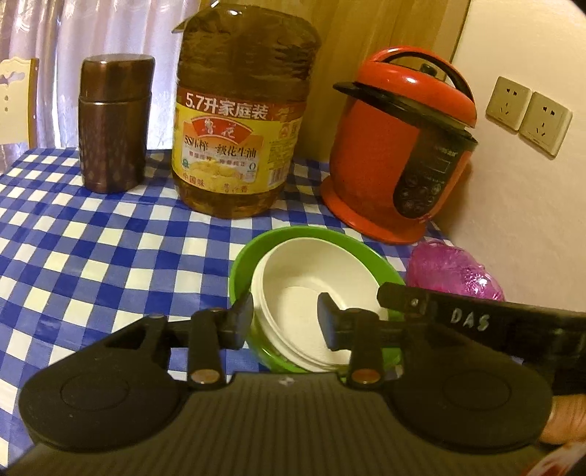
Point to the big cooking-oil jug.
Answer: x=238, y=121
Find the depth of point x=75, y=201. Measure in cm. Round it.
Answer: 30 centimetres.
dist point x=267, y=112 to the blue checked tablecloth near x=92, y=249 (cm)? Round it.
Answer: 25 centimetres.
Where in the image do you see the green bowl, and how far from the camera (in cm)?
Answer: x=249, y=253, 21 centimetres
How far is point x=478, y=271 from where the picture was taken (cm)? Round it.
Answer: 31 centimetres.
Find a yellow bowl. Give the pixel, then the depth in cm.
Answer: No yellow bowl visible.
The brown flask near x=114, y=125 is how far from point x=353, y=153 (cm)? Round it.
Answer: 33 centimetres.
